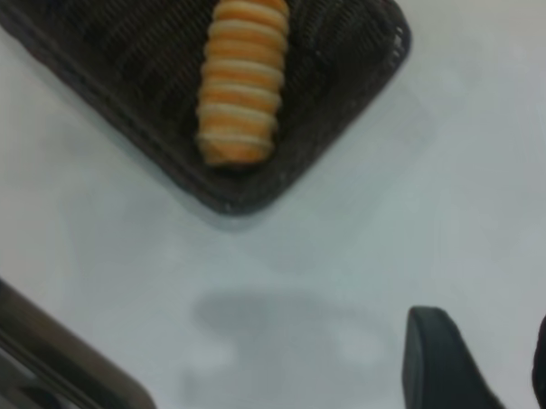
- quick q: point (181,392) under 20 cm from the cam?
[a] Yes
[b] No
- [b] No
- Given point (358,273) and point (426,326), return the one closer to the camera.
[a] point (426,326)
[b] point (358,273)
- [a] point (426,326)
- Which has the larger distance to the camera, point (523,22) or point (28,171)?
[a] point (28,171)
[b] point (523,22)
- [b] point (523,22)
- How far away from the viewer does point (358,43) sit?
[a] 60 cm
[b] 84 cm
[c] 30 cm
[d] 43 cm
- [d] 43 cm
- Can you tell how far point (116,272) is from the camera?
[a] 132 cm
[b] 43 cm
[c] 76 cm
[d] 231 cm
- [b] 43 cm
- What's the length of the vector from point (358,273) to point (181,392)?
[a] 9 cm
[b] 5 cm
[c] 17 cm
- [c] 17 cm
